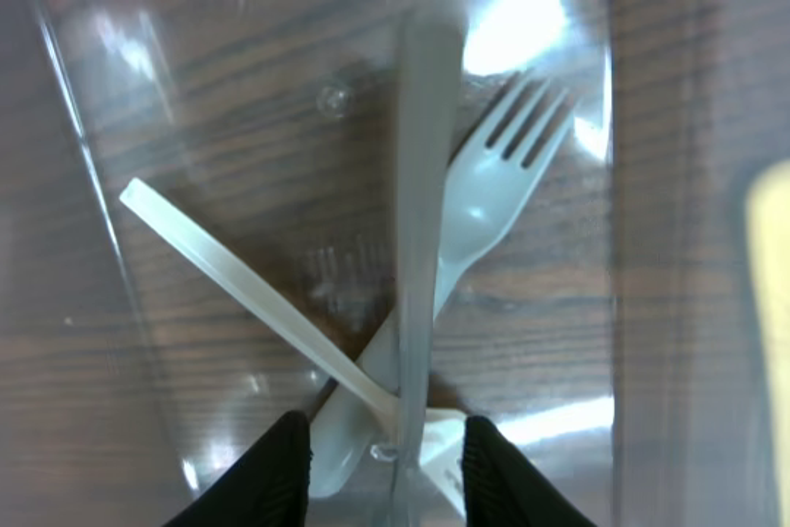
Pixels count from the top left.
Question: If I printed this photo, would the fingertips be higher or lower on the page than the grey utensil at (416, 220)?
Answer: lower

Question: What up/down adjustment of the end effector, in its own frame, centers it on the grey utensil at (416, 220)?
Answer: up: 0.021 m

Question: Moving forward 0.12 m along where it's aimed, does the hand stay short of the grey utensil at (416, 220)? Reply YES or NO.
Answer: NO

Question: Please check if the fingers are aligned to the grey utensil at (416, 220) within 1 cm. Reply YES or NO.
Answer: NO

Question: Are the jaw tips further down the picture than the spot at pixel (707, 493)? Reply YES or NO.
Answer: NO

